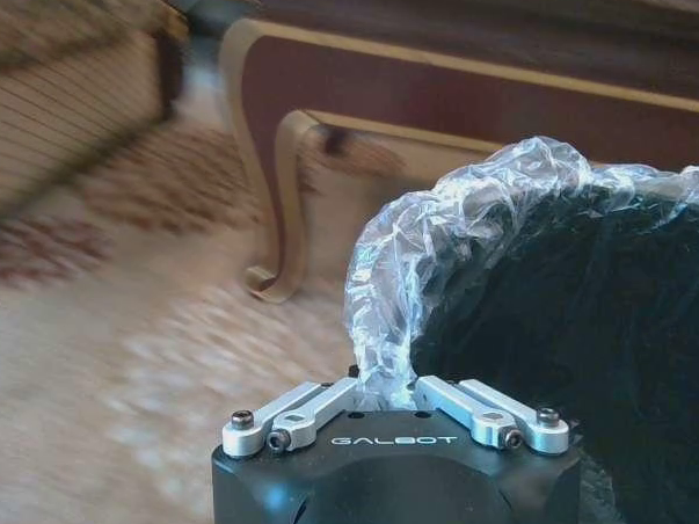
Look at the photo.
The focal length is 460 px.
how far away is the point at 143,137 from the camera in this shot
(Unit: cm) About 125.7cm.
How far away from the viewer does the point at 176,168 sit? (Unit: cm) About 113.5cm.
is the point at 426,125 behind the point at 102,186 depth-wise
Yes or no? No.
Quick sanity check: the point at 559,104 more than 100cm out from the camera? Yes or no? No.
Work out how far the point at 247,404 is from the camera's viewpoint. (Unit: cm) About 59.0cm.
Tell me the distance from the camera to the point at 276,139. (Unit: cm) About 61.4cm.
